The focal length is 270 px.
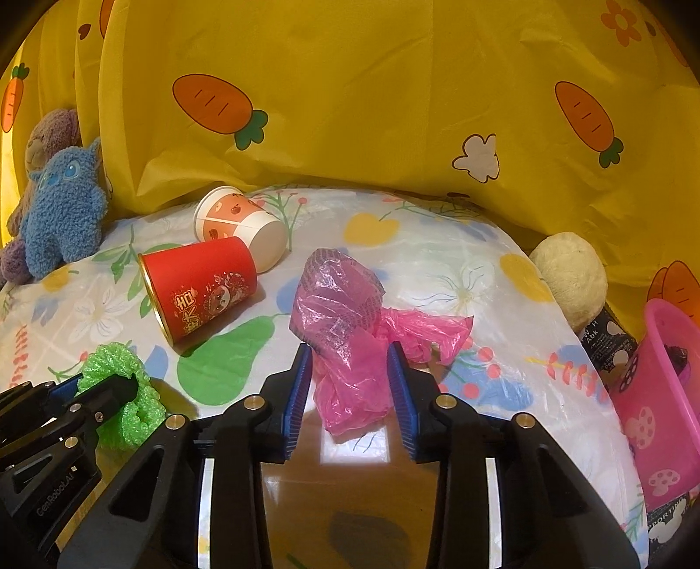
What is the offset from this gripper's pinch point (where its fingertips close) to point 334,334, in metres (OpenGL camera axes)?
(-0.006, 0.017, 0.018)

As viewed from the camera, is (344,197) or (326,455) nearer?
(326,455)

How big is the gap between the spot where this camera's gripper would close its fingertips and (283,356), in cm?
6.9

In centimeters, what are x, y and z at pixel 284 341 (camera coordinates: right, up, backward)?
(-4.6, -3.9, -19.0)

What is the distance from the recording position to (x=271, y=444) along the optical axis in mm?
65

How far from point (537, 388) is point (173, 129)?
509 millimetres

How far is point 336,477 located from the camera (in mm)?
118

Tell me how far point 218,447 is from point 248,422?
13 mm

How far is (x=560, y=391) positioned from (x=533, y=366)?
0.111ft

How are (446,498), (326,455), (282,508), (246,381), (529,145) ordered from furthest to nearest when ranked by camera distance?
(529,145), (246,381), (326,455), (282,508), (446,498)

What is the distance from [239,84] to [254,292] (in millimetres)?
292

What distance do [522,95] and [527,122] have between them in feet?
0.130

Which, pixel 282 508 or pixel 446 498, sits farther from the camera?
pixel 282 508

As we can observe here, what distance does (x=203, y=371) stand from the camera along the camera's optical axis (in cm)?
16.3

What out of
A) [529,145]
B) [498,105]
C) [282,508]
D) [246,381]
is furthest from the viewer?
[529,145]

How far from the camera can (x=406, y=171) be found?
29.6cm

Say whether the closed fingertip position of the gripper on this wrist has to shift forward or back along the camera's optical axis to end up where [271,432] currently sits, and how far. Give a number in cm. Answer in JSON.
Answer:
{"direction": "back", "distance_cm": 6.3}

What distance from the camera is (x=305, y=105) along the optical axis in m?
0.263

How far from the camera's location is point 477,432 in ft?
0.202

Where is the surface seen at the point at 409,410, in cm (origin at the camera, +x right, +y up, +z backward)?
(1.9, -3.8, -7.5)

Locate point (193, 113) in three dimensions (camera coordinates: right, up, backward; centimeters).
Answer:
(-22.1, 24.9, -28.1)

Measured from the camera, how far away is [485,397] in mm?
155

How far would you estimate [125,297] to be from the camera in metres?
0.210

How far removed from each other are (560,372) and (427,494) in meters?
0.149

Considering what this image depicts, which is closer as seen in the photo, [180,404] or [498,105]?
[180,404]

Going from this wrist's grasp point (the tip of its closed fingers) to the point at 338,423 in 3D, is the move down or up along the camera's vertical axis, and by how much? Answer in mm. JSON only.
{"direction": "down", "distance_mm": 29}

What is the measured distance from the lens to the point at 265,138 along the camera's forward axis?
317 mm
